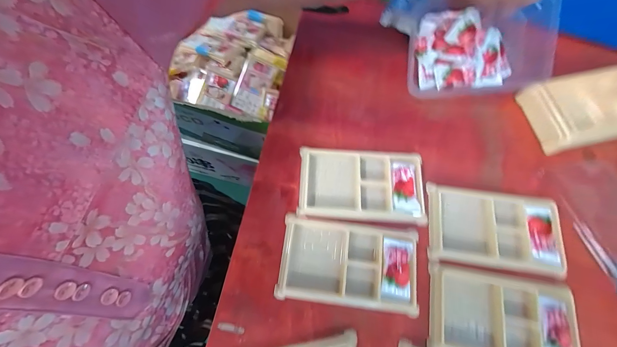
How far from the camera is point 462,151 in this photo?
330mm

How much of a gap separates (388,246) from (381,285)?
0.122ft

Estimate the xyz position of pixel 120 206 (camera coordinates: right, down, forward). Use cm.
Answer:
(-16.0, 2.8, 23.2)

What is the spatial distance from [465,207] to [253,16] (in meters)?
0.643

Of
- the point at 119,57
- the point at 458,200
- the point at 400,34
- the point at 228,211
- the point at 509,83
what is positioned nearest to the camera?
the point at 119,57

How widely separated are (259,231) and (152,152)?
0.126m

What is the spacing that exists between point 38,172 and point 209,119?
360 millimetres

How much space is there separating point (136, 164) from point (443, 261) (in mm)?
308

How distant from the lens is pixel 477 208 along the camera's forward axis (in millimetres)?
291

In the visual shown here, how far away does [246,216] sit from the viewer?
0.290m

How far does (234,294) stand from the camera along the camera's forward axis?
10.48 inches

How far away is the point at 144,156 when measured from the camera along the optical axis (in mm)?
240

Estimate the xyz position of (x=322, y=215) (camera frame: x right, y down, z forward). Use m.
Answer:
(0.015, 0.045, 0.289)

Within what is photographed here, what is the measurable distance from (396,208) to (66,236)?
28.3 cm

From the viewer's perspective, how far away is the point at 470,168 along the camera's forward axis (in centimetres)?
32.6

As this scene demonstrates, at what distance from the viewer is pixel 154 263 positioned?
0.265m

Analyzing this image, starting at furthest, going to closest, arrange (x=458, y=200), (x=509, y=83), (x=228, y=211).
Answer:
(x=228, y=211)
(x=509, y=83)
(x=458, y=200)

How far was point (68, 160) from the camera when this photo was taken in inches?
7.56

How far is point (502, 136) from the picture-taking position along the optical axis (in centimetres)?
33.1

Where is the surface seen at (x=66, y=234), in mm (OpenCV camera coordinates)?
(-173, 43, 195)

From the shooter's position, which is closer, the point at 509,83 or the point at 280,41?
the point at 509,83

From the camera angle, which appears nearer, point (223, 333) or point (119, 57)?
point (119, 57)
